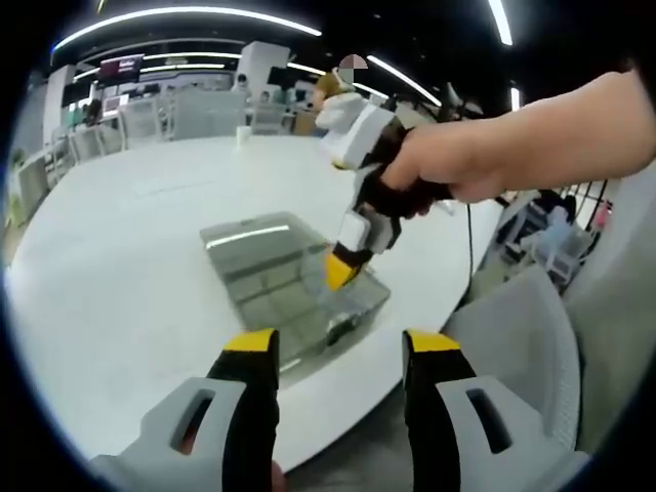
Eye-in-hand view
Prompt: What's the camera depth reading for the spot at (347, 168)?
Response: 18.4 centimetres

Prompt: Need the camera-distance difference: the spot at (385, 67) minus the spot at (159, 254).
Response: 326.8 centimetres

Prompt: For my depth test, please say which of the spot at (288, 413) and the spot at (521, 216) is the farther object.
Response: the spot at (521, 216)

